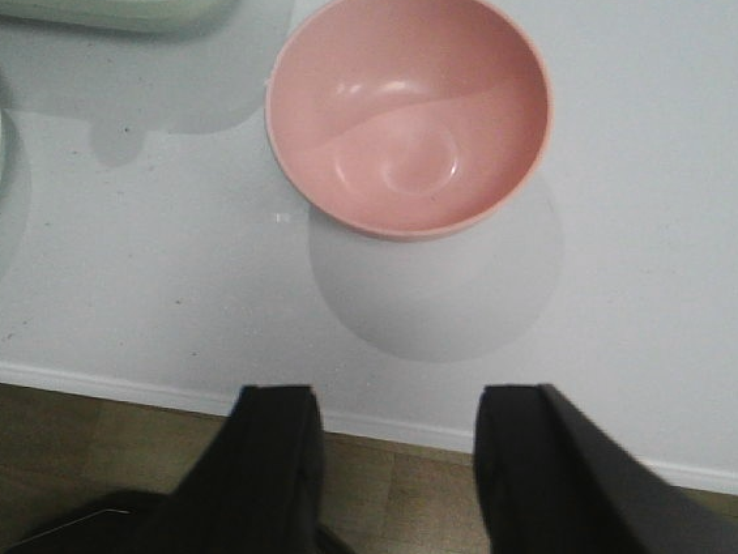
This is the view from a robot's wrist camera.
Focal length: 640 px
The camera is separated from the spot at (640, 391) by 31.5 cm.
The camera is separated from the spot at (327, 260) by 34.2 cm.
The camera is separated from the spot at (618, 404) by 31.3 cm.
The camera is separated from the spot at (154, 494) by 104.9 cm.
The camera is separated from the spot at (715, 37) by 37.2 cm.
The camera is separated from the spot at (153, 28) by 35.0 cm.
